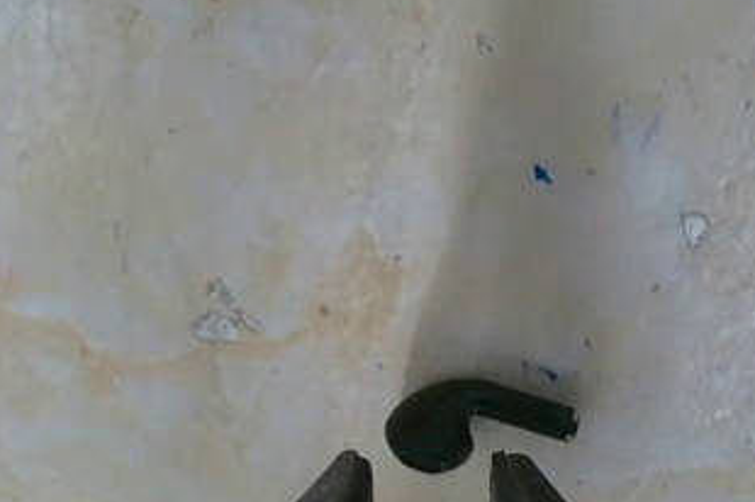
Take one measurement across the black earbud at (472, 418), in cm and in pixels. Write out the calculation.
Physical size ≈ 3.0 cm
Endpoints: (387, 440), (548, 400)
Apparent size = sqrt((548 - 387)^2 + (440 - 400)^2) = 166 px
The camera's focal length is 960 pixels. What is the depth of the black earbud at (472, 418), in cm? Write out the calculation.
Distance = focal length * physical size / apparent size = 960 * 3.0 / 166 = 17.3 cm
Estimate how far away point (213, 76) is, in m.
0.154
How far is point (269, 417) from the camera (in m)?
0.175
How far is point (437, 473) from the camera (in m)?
0.175
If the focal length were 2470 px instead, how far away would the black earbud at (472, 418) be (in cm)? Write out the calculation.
Distance = focal length * physical size / apparent size = 2470 * 3.0 / 166 = 44.6 cm
